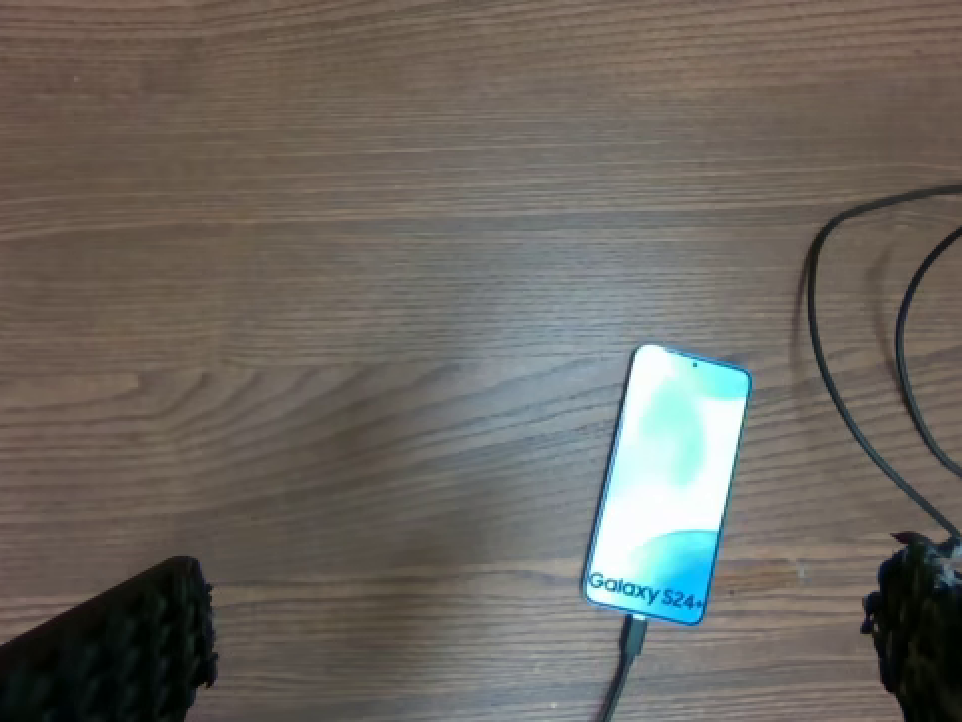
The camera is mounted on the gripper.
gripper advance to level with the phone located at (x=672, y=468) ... 255 mm
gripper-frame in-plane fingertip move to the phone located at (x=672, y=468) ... right by 89 mm, down by 158 mm
